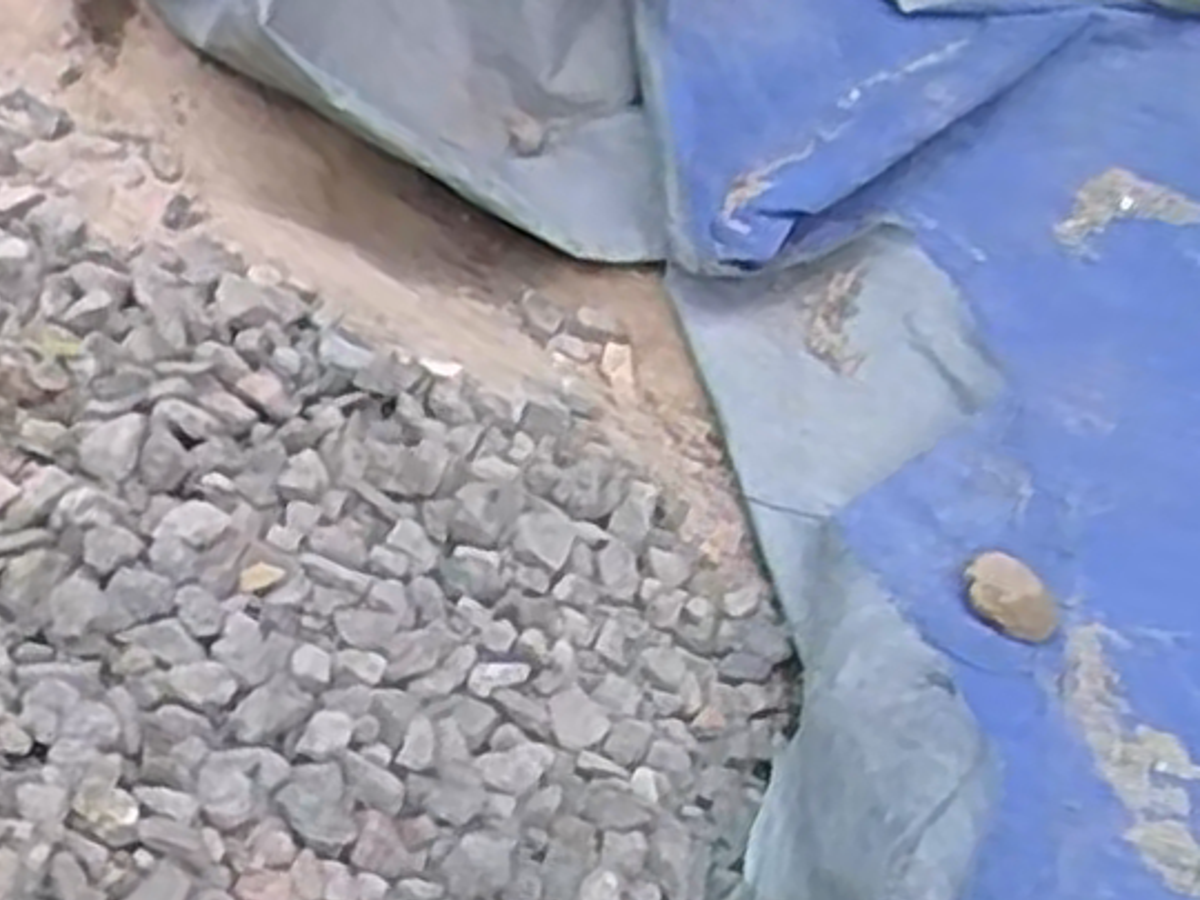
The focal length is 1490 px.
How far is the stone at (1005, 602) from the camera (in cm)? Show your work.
Opposite edges: (965, 567), (1058, 628)
Physical span ≈ 7.2 cm
Span in pixels = √((1058 − 965)² + (628 − 567)²) = 111 px
Distance from the camera = focal length × physical span / span in pixels = 1490 × 7.2 / 111 = 96.6 cm
